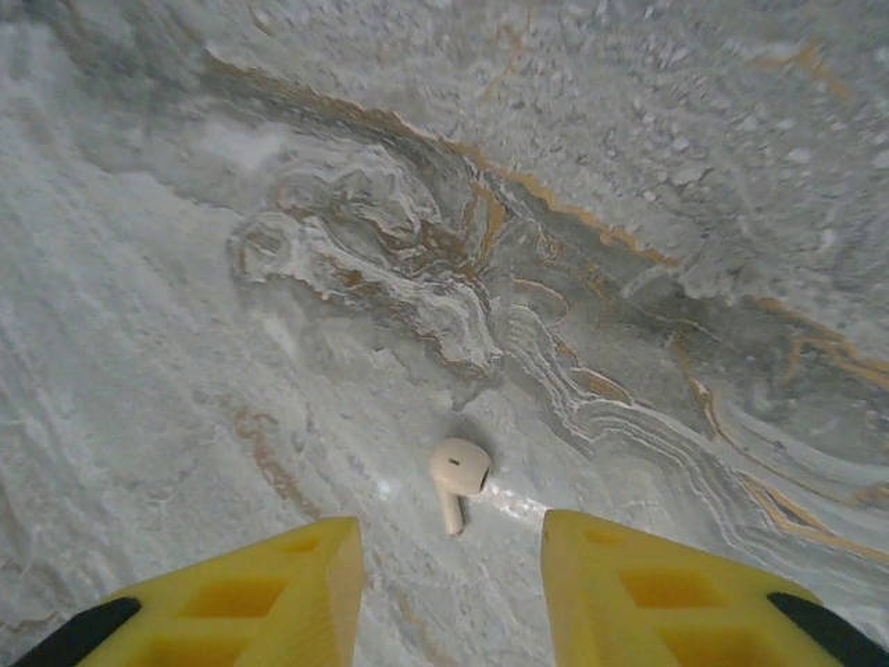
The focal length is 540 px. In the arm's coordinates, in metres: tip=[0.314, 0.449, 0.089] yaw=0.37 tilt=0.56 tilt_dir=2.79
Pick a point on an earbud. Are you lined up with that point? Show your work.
Earbud: pixel (461, 464)
Going straight down, the gripper lands at: (550, 441)
Gap right in the image ≈ -0.022 m
Gap up in the image ≈ -0.007 m
Image right, in the arm's axes = (cos(yaw), sin(yaw)) = (cos(0.37), sin(0.37)) = (0.932, 0.362)
Image up, in the arm's axes = (-sin(yaw), cos(yaw)) = (-0.362, 0.932)
Move = gap right · image right + gap up · image up = -0.022 · (0.932, 0.362) + (-0.007) · (-0.362, 0.932) = (-0.018, -0.014) m
Target = tip + move = (0.314, 0.449) + (-0.018, -0.014) = (0.296, 0.435) m
Length of the move = √((-0.018)² + (-0.014)²) = 0.023 m
Lined up (within 0.02 m)? 0.023 ≥ 0.02, so no
